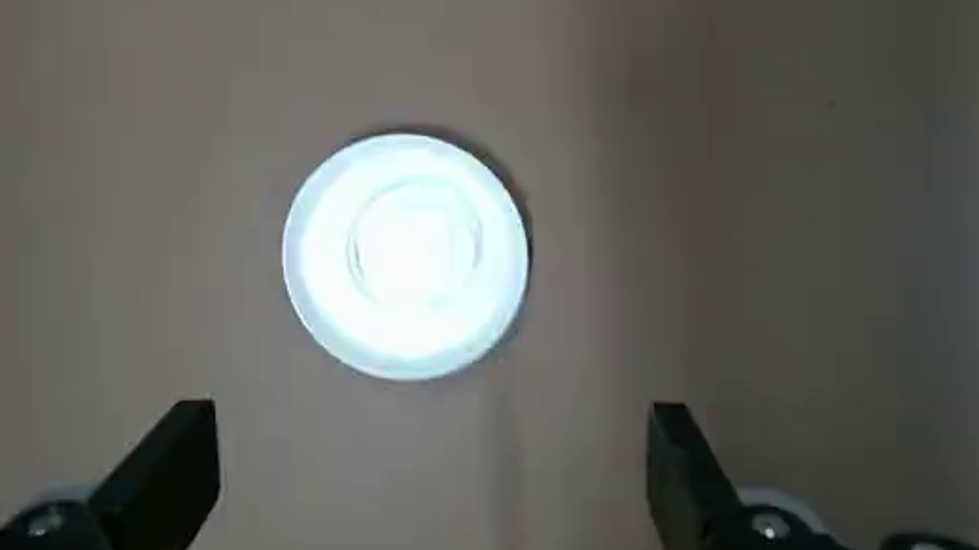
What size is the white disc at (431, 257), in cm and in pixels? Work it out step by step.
Actual size ≈ 18.8 cm
Edge pixels: (284, 257), (528, 257)
Size in pixels = 528 - 284 = 244 px
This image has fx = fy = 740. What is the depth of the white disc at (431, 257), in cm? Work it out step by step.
Distance = focal length · actual size / size in pixels = 740 · 18.8 / 244 = 57.0 cm
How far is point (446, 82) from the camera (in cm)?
56.1
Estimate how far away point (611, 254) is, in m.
0.563
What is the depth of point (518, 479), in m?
0.577
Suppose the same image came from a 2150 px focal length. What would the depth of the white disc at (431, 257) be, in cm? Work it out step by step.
Distance = focal length · actual size / size in pixels = 2150 · 18.8 / 244 = 165.7 cm
